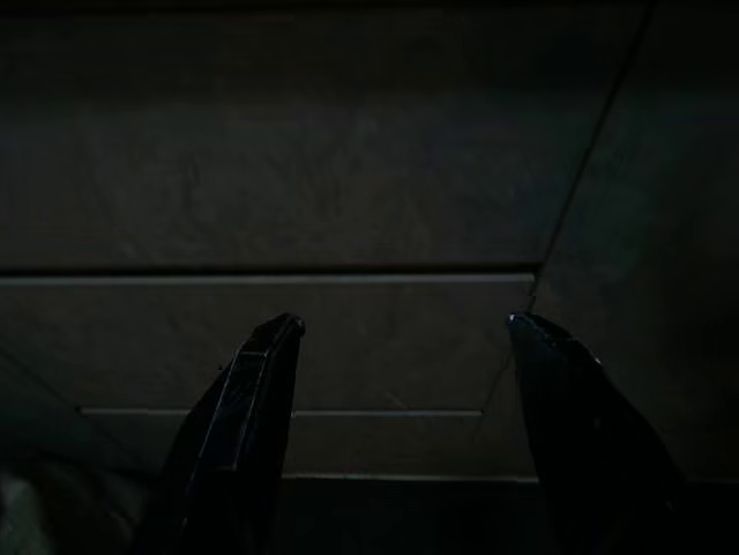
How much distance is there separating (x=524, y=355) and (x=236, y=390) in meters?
0.061

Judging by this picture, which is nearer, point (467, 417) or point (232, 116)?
point (232, 116)

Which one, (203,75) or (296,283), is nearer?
(203,75)

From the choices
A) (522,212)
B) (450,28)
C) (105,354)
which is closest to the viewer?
(450,28)

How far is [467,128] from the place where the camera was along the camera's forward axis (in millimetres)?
230

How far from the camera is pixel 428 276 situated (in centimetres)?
31.9

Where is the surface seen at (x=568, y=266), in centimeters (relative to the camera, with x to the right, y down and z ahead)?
(12.8, -0.3, 30.5)

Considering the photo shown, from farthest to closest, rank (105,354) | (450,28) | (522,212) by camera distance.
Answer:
(105,354) → (522,212) → (450,28)

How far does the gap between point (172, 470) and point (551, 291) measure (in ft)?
0.995

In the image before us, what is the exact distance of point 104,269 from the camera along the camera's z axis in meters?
0.314

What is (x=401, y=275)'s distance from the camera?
1.048 feet

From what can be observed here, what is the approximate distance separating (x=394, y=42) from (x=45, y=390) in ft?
1.503

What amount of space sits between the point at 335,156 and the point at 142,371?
0.297 meters

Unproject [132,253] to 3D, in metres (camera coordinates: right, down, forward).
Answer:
(-0.156, -0.012, 0.302)

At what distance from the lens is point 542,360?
93 mm

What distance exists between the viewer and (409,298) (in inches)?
13.38

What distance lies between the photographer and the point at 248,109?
0.723 feet

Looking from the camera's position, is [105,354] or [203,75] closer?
[203,75]

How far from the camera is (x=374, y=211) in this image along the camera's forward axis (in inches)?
10.86

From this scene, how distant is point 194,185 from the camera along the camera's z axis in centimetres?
25.9

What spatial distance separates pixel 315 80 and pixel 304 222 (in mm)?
93

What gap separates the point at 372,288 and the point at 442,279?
50mm

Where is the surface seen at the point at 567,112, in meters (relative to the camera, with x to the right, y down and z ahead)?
(0.091, -0.074, 0.219)
